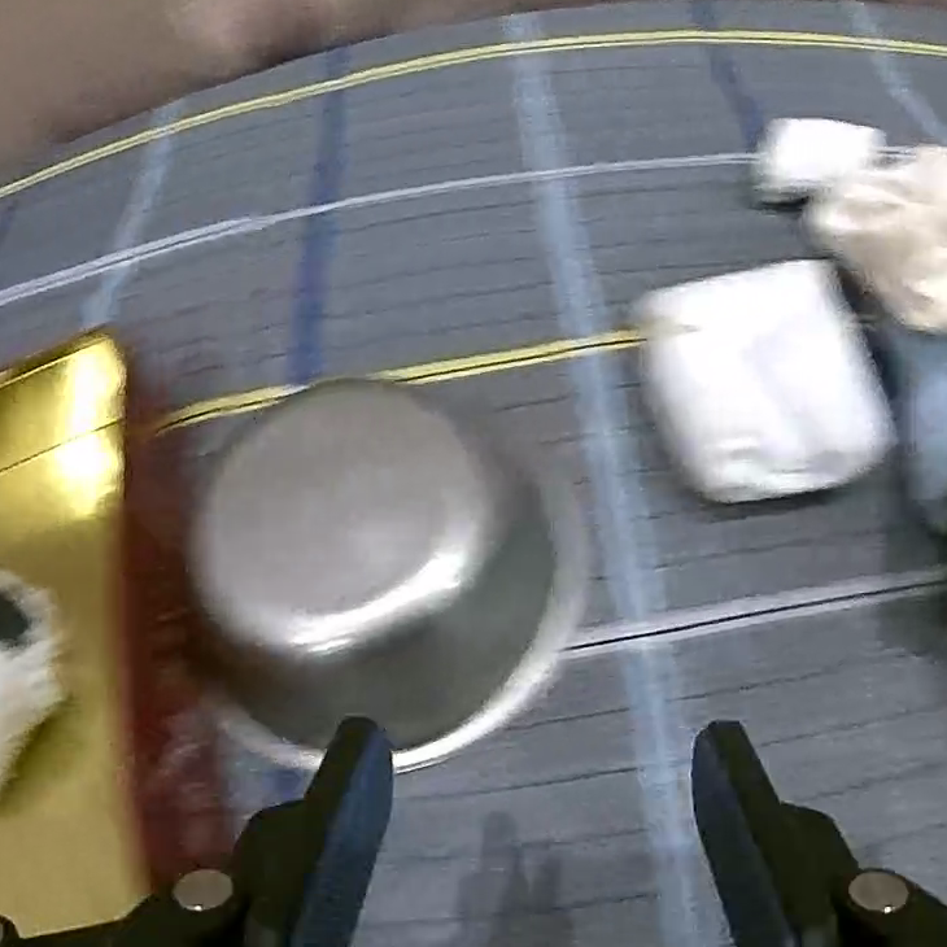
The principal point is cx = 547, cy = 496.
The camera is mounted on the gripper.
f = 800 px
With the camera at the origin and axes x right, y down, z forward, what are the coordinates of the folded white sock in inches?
(2.7, -1.7, 9.3)
